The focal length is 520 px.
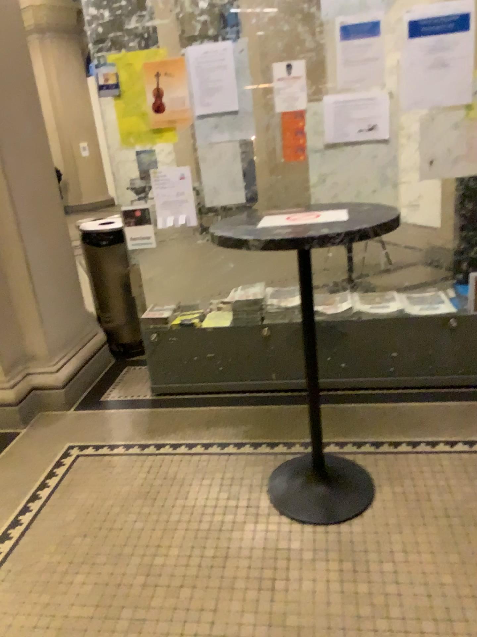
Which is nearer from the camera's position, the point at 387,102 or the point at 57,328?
the point at 387,102

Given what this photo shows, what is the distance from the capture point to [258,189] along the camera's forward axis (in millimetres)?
2656

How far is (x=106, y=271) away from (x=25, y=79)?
1234 millimetres

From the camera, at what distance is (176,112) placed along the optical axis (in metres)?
2.55

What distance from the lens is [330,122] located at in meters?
2.46

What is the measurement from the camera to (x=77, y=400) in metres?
3.11

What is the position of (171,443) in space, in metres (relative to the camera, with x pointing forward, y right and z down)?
(2.60, -0.33, 0.65)

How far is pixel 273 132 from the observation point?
2.53 m

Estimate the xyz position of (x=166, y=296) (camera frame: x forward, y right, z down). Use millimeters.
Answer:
(2900, -393, -85)

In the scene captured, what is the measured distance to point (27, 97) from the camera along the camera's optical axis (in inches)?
116

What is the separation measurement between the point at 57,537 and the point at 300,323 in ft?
4.28

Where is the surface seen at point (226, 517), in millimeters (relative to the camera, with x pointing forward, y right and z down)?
(2049, -44, 806)

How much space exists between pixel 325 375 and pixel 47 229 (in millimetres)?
1848

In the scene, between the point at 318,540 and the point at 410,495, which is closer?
the point at 318,540

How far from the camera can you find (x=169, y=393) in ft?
10.1

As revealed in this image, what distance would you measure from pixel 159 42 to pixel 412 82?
1185 millimetres

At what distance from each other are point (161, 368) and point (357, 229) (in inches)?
68.4

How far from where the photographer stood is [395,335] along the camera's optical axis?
9.23 feet

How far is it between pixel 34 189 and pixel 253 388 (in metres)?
1.69

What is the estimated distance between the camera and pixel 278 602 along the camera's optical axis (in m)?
1.66

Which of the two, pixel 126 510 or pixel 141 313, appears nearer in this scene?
pixel 126 510

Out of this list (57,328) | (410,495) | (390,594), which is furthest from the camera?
(57,328)

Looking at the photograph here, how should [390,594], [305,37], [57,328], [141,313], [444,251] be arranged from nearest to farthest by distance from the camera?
1. [390,594]
2. [305,37]
3. [444,251]
4. [141,313]
5. [57,328]
